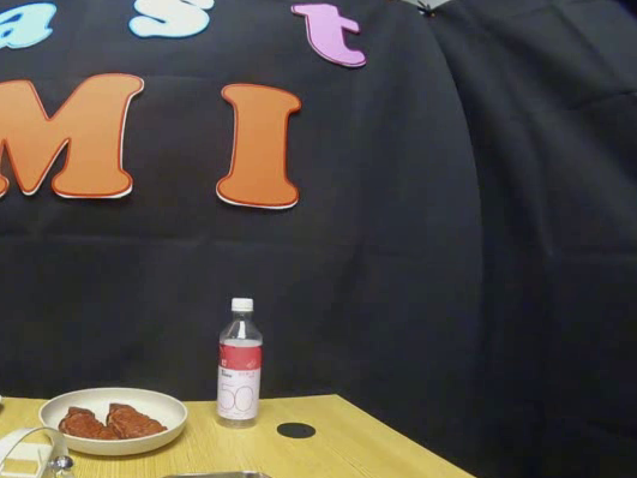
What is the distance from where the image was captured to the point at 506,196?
2.659 ft

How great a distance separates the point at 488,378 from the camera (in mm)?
754

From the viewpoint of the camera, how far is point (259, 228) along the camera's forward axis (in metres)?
0.69

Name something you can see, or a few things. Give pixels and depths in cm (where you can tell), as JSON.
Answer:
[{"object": "small black disc", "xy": [294, 430], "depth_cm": 45.1}, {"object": "water bottle", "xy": [240, 360]}, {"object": "basket", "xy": [222, 476], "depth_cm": 29.5}]

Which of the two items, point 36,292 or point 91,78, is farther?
point 91,78

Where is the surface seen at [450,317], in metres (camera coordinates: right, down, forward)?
(0.284, 0.169, 0.782)

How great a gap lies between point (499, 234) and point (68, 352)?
2.928 ft

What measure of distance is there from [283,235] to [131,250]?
0.873ft

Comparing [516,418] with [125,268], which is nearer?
[125,268]

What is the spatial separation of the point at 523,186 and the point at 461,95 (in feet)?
1.07

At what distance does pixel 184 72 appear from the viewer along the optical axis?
0.70 metres

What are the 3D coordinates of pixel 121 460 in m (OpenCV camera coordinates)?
(-0.193, 0.257, 0.302)

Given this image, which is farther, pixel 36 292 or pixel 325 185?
pixel 325 185

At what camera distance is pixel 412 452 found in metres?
0.39

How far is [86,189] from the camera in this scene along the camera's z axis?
0.58 m

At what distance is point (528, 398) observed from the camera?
26.29 inches

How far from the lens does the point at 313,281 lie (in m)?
0.71

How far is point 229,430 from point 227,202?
430mm
